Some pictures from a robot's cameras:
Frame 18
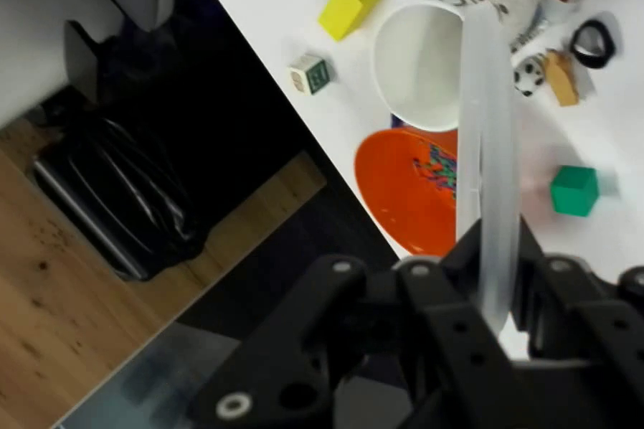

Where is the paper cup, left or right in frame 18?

right

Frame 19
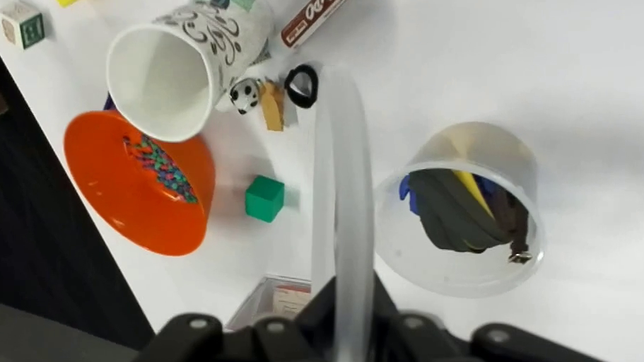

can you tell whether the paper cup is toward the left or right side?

left

